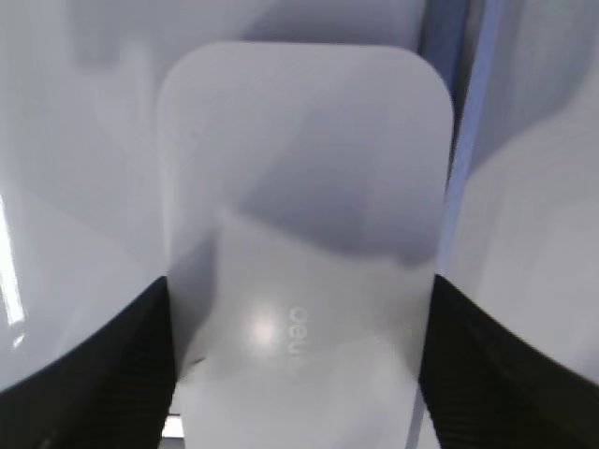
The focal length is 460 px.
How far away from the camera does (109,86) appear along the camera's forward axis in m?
0.127

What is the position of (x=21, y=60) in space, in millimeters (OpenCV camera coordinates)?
(-75, -39, 124)

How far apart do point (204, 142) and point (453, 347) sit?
66 millimetres

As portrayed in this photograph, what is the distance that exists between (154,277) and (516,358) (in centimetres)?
11.3

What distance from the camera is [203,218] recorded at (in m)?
0.100

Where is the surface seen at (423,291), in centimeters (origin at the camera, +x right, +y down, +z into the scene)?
(2.8, 1.9, 10.7)

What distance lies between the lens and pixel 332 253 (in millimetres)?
103

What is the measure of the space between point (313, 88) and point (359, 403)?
78mm

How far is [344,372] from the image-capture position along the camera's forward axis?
0.113 meters

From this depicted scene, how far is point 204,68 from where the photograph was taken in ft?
0.301

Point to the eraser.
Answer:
(304, 225)

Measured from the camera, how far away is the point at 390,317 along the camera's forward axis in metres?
0.108

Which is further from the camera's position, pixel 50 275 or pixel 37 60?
pixel 50 275

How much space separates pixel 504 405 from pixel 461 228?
0.084m

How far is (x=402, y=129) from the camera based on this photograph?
9.6 cm

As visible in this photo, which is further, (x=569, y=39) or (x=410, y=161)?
(x=569, y=39)

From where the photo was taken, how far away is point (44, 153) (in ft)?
0.442

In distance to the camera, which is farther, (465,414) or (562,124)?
(562,124)
